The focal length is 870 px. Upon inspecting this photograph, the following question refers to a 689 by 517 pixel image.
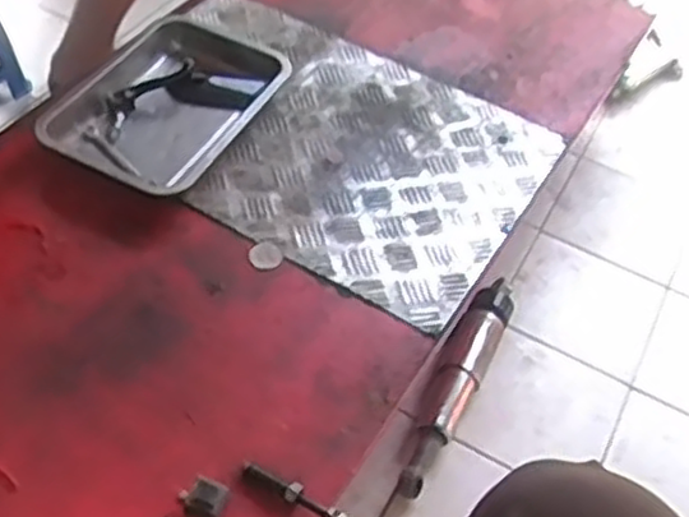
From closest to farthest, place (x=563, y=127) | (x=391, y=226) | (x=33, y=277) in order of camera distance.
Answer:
(x=33, y=277) < (x=391, y=226) < (x=563, y=127)

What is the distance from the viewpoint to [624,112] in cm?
141.4

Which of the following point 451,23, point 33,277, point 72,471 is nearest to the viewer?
point 72,471

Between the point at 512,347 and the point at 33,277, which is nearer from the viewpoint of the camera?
the point at 33,277

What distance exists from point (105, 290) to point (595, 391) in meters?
0.614

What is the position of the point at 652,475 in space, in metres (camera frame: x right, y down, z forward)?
(0.371, 0.261, 1.061)

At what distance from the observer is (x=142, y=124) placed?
106.5cm

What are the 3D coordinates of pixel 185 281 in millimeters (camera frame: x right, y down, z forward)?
(-170, 25, 921)

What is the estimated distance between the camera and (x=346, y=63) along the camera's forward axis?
119.1 centimetres

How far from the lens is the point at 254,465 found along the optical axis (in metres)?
0.799

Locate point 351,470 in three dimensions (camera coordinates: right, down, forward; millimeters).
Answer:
(6, 194, 795)

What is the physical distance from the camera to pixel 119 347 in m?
0.859

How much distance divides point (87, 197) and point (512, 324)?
57.3 cm

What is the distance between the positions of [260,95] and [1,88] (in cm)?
48.5

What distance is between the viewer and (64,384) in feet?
2.716

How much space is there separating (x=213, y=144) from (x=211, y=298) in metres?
0.211

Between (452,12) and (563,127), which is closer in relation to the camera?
(563,127)

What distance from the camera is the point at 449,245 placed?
1007 mm

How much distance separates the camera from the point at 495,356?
1.131 metres

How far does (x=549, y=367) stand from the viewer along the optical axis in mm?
1122

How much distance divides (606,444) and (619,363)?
0.117 m

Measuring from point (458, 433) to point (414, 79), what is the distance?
1.546ft

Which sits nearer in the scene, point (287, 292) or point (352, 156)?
point (287, 292)
